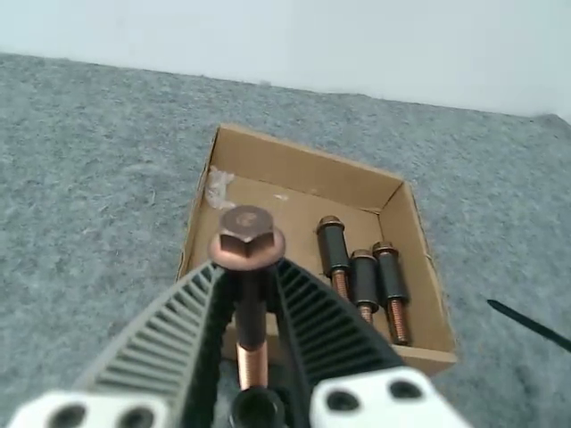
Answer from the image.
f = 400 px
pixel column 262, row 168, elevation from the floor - 1.9 centimeters
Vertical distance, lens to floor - 20.7 centimeters
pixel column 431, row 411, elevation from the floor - 14.6 centimeters
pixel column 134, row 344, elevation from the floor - 12.0 centimeters
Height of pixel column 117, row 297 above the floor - 0.0 centimeters
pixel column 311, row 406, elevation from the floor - 13.3 centimeters
